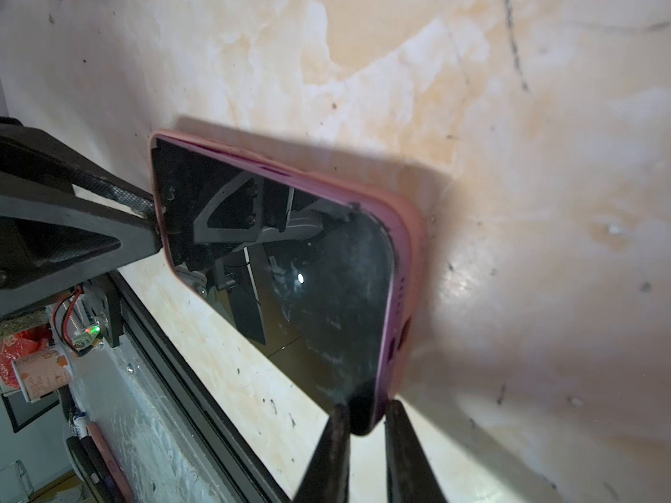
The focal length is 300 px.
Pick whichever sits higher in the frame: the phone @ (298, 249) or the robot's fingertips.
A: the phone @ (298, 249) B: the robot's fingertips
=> A: the phone @ (298, 249)
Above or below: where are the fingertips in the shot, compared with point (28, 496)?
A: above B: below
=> A: above
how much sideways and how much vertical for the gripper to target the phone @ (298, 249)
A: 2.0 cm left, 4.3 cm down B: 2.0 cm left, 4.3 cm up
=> B: 2.0 cm left, 4.3 cm up
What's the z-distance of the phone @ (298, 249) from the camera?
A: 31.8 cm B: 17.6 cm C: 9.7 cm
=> C: 9.7 cm
